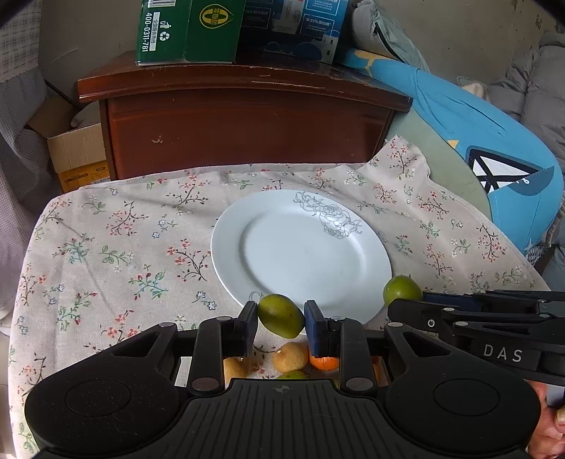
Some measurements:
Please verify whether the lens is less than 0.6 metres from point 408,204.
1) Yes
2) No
1
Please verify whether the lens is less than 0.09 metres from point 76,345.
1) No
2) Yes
1
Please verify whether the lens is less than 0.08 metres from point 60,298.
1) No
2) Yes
1
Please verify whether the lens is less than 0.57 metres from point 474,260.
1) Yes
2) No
1
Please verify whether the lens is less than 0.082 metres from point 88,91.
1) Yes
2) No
2
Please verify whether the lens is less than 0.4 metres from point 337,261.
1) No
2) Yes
2
